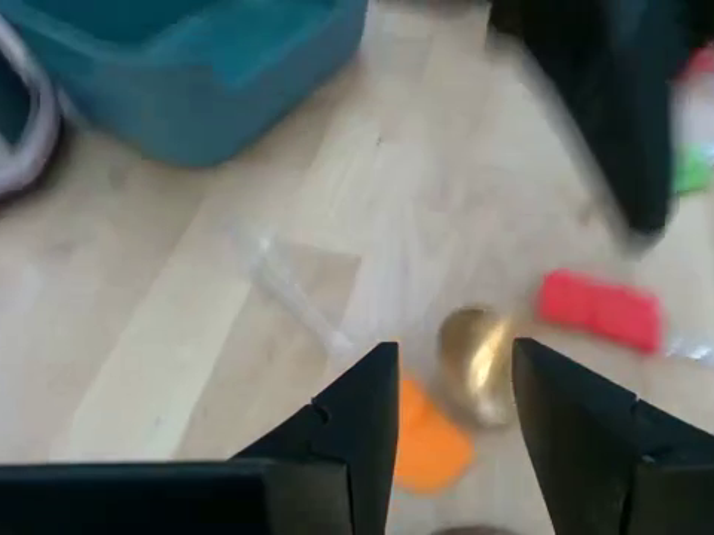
> Shift needed to aim at the orange spatula @ (426, 437), excluding any forward motion, in centimetres? No need to be exact. Return JSON. Count right and down as positive.
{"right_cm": 0, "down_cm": 8}
> How far forward must the end effector still travel before its fingertips draw level with the orange spatula @ (426, 437), in centimetres? No need to be exact. Return JSON.
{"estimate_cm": 7}
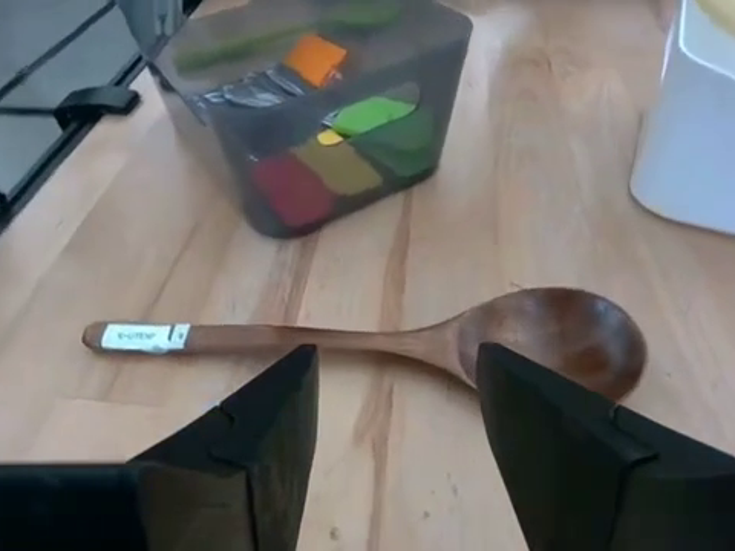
> How far forward must the end effector still travel before its fingertips draw level with the spoon @ (385, 342), in centimetres? No need to be exact. Return JSON.
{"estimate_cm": 9}
